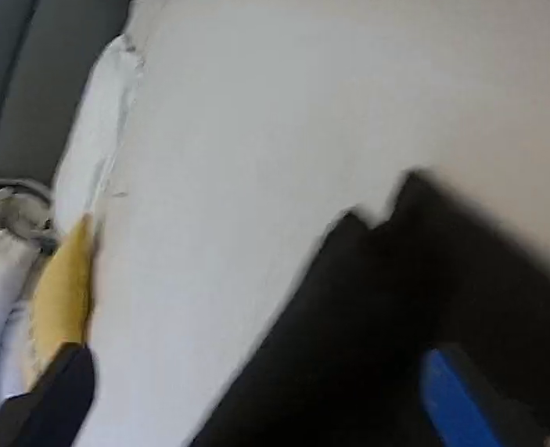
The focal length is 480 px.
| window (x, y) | Not visible. |
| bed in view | YES. |
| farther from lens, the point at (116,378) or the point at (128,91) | point at (128,91) |
